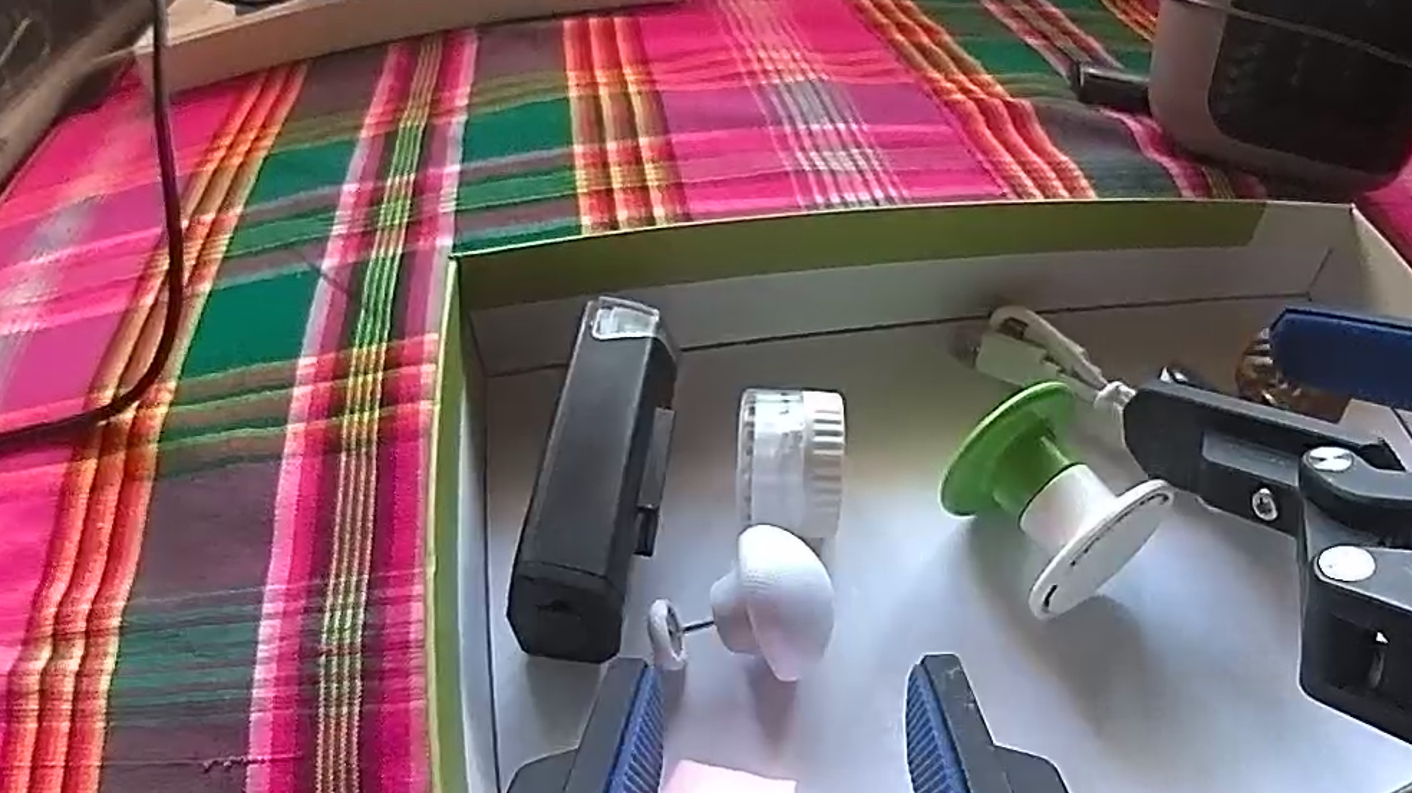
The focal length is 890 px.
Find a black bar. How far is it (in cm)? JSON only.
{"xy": [591, 488], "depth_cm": 14.3}
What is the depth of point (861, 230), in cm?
18.7
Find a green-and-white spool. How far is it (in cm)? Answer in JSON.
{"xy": [1048, 495], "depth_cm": 15.2}
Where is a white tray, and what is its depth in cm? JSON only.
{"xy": [1213, 287], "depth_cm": 22.2}
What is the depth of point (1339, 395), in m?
0.175
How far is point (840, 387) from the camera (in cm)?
19.7
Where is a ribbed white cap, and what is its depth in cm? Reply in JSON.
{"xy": [792, 462], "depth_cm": 15.3}
